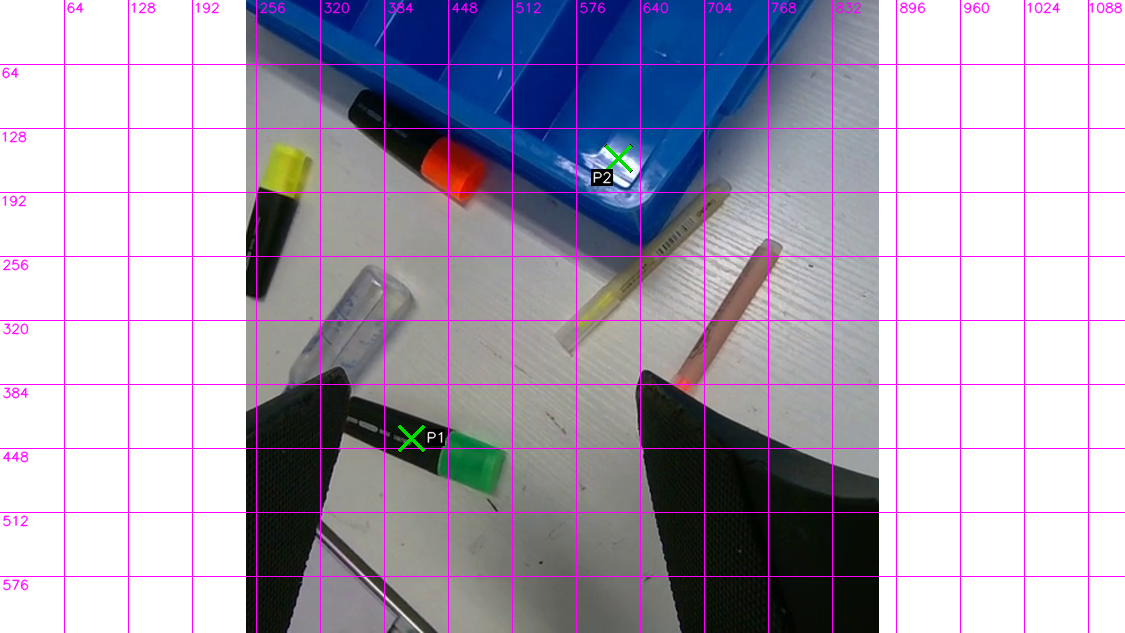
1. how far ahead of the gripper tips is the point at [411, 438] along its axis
approx. 5.5 centimeters
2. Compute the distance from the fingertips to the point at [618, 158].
approx. 18.1 centimeters
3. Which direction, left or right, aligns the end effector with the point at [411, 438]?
left
